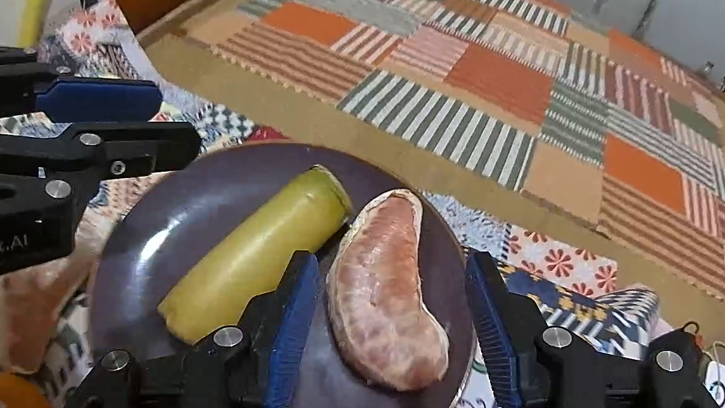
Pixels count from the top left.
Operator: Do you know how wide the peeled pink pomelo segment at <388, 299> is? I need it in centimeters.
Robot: 4.4 cm
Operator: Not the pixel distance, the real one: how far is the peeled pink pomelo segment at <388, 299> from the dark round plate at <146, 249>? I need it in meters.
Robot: 0.132 m
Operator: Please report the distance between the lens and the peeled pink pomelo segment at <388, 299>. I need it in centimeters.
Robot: 16.8 cm
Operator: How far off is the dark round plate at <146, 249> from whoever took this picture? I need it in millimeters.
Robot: 180 mm
